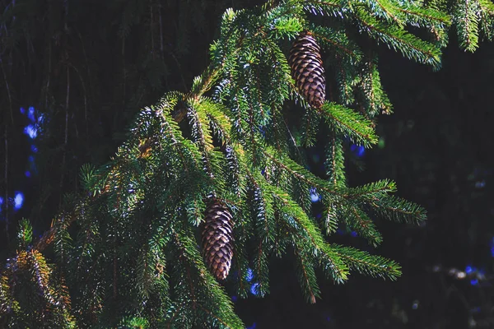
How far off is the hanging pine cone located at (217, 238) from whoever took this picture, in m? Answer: 1.48
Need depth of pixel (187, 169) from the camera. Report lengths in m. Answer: 1.46
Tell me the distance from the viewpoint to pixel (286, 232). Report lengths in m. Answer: 1.58
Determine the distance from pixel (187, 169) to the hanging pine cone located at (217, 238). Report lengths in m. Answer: 0.12
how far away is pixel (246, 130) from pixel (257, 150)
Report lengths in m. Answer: 0.04
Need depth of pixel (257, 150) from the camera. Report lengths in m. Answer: 1.53
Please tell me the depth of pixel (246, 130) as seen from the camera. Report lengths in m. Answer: 1.50
